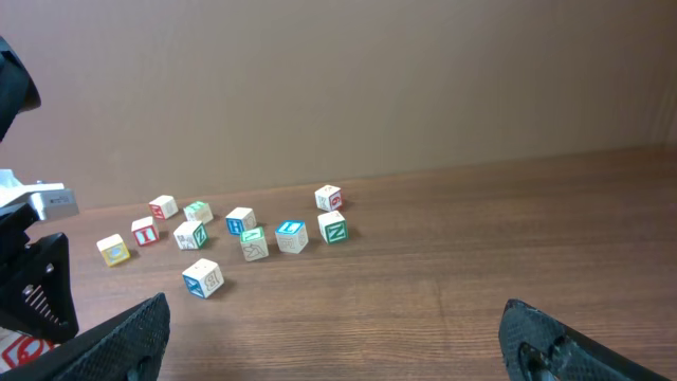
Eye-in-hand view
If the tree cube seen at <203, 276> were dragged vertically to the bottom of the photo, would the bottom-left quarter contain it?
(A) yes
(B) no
(A) yes
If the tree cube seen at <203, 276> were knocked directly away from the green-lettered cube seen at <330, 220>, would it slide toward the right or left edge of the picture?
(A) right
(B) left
(B) left
